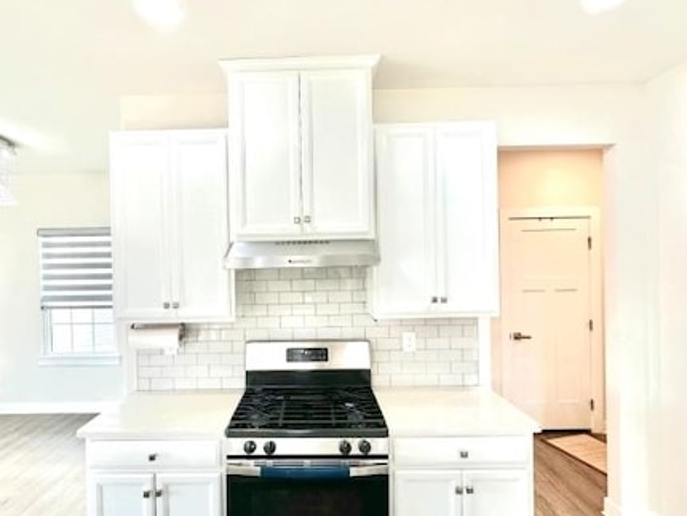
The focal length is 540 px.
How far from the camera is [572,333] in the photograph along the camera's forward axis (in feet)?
17.3

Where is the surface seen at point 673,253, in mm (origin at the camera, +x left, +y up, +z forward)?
(-1799, 24, 3091)

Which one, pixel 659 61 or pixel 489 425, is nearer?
pixel 489 425

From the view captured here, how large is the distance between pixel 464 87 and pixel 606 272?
4.75 ft

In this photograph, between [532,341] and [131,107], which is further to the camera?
[532,341]

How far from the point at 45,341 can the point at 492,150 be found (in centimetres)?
526

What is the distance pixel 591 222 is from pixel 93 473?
4.67m

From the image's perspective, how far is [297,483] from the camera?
2.34 metres

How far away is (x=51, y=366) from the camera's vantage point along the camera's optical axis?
19.1 ft

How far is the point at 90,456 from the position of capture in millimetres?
2367

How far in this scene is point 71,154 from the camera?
4813mm

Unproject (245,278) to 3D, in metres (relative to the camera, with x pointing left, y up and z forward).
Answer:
(0.57, -0.12, 3.05)

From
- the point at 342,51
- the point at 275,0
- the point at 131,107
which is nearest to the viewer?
the point at 275,0

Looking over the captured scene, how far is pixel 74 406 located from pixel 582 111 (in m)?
5.71

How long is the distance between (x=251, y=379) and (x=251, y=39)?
1.77 meters

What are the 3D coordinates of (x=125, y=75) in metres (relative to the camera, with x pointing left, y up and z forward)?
(1.16, 0.97, 2.80)

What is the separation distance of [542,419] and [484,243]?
124 inches

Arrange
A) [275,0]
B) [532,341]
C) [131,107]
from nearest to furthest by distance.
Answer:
[275,0] → [131,107] → [532,341]

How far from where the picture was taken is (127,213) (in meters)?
2.75

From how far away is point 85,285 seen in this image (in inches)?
228

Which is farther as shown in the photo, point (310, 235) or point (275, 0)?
point (310, 235)

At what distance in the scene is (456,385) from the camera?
3.12 m

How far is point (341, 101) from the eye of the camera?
2.69 meters
